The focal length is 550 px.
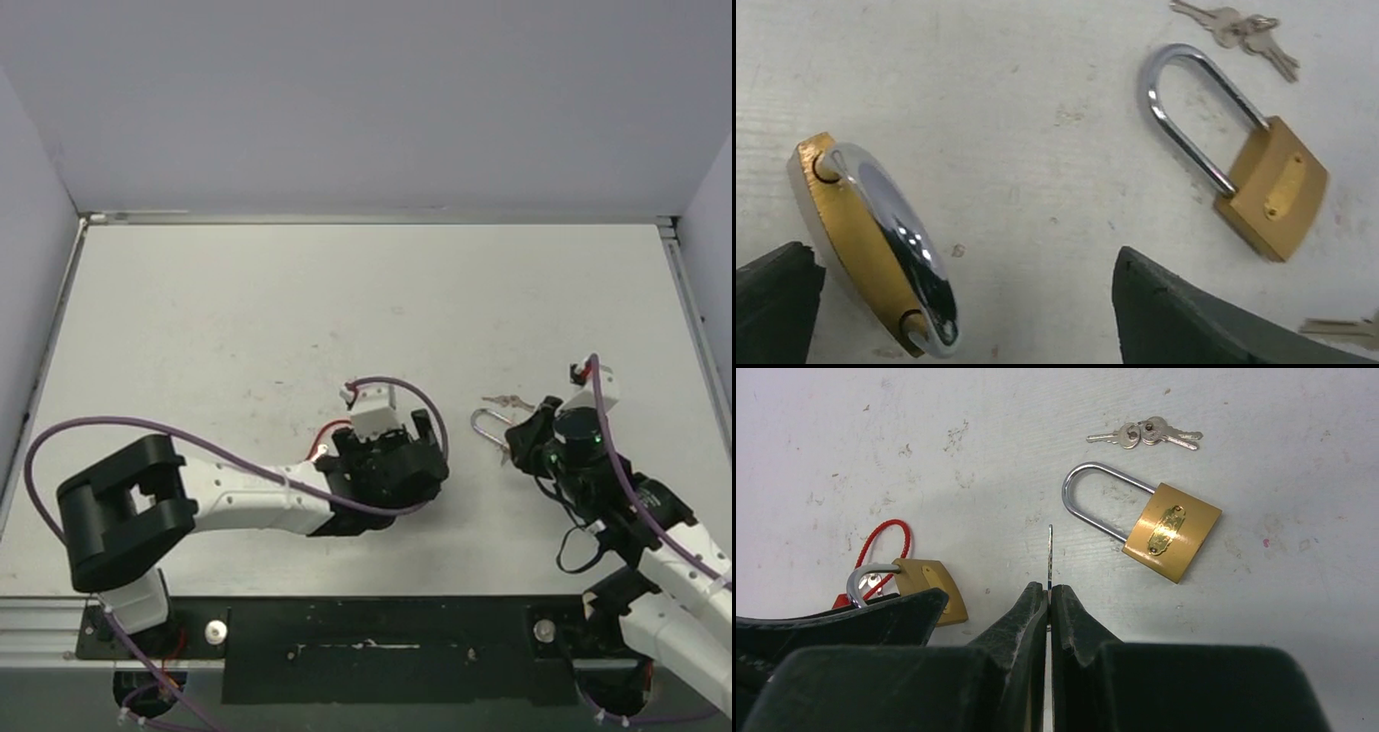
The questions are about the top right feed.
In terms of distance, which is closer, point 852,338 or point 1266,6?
point 852,338

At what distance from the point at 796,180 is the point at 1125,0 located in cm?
16.6

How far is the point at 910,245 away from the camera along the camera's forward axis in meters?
0.14

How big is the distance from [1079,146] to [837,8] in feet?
0.37

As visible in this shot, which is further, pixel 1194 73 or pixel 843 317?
pixel 1194 73

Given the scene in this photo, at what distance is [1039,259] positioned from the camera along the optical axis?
22.5cm

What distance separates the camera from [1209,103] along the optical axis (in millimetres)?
280

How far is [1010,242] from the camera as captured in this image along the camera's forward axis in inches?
8.62

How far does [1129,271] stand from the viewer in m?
0.13

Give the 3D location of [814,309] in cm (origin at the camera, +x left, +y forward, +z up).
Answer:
(6.3, 13.4, -3.3)

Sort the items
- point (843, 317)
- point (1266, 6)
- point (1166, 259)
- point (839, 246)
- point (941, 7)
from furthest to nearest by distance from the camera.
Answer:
point (1266, 6) → point (1166, 259) → point (941, 7) → point (843, 317) → point (839, 246)

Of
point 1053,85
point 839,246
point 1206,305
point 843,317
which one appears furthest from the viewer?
point 1053,85

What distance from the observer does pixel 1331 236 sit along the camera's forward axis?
1.042 feet

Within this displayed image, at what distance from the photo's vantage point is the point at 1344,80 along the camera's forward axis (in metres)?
0.33

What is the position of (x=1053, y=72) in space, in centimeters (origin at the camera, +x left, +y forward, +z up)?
(0.3, 23.6, 4.7)

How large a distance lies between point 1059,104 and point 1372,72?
21.6cm

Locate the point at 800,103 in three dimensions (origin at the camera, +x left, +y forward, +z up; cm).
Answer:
(9.0, 18.2, 2.8)

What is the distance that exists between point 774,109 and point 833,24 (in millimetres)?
38

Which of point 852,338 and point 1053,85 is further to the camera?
point 1053,85

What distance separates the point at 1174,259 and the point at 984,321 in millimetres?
97

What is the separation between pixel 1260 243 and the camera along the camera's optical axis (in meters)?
0.28

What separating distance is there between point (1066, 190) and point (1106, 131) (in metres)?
0.03

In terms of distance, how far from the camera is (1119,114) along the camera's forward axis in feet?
0.82
